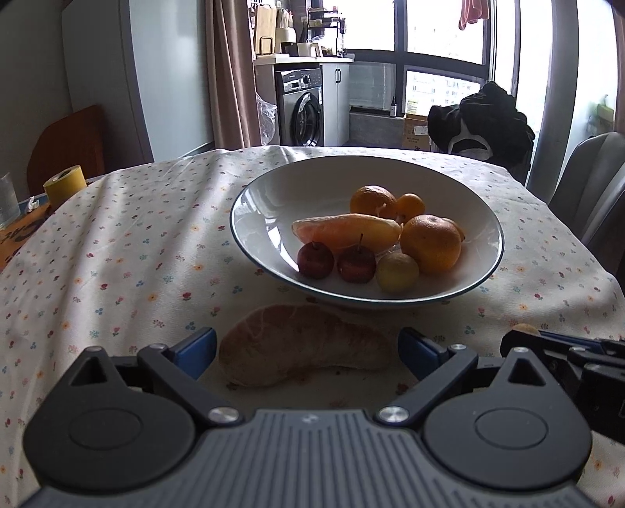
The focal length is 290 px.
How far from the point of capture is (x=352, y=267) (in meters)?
0.18

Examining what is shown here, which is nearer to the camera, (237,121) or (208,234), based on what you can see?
(208,234)

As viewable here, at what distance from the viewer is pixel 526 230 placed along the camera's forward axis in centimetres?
24.1

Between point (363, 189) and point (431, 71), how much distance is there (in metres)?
2.62

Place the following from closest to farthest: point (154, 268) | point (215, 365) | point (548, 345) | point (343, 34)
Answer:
point (548, 345) < point (215, 365) < point (154, 268) < point (343, 34)

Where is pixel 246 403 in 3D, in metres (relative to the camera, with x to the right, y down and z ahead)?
(-0.031, 0.071, 0.131)

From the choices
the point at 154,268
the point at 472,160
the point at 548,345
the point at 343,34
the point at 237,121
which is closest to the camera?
the point at 548,345

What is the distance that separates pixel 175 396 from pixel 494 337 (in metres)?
0.18

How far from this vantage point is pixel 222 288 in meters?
0.20

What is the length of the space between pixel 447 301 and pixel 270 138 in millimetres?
1466

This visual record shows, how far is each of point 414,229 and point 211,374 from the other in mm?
152

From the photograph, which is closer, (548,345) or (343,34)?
(548,345)

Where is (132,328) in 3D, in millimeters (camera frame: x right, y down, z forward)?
(-118, 45, 166)

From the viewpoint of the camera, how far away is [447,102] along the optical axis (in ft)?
7.00

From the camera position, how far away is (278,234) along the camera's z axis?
222mm

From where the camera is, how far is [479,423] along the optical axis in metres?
0.05

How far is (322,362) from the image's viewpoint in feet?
0.47

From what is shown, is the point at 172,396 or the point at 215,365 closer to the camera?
the point at 172,396

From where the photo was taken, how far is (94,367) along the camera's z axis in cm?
7.4

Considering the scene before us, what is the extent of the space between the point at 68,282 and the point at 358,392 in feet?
0.81

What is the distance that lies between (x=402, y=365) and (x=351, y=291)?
0.187 feet

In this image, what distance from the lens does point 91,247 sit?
224 millimetres

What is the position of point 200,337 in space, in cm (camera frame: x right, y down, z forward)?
(-4.7, 3.3, 11.7)
